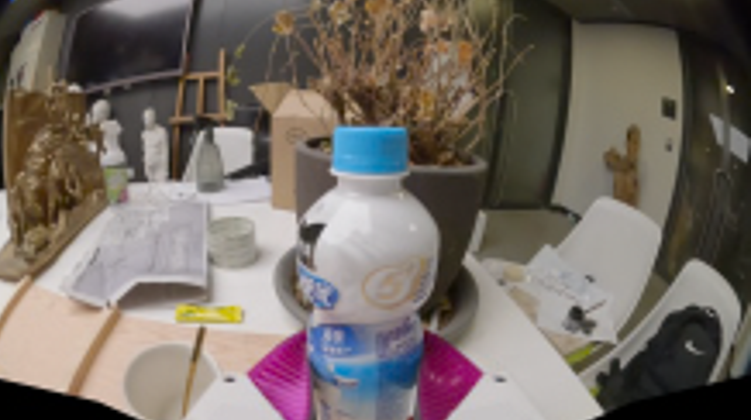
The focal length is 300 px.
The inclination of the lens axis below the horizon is 21°.
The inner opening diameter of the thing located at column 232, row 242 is 6.8 centimeters.
